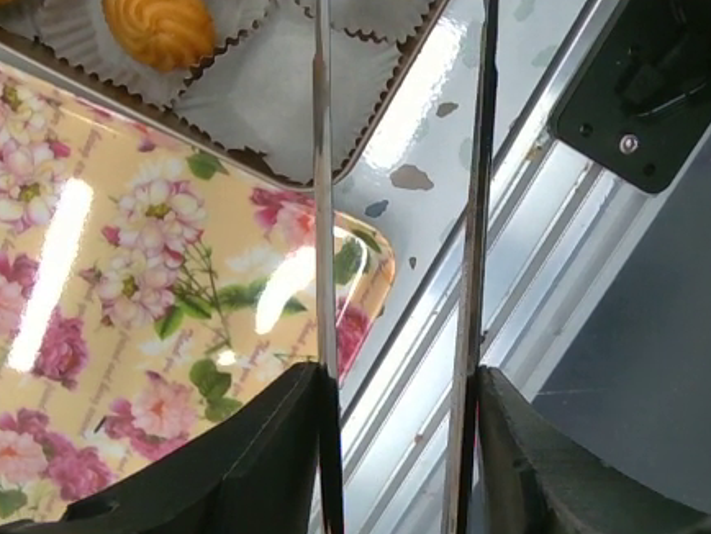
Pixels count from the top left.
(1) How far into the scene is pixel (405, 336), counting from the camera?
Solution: 0.328 m
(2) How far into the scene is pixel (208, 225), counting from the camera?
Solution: 0.295 m
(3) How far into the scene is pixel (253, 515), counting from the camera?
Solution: 0.087 m
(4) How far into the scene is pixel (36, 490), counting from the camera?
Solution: 0.336 m
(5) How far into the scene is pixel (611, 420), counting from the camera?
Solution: 0.354 m
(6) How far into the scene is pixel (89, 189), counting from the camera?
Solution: 0.286 m
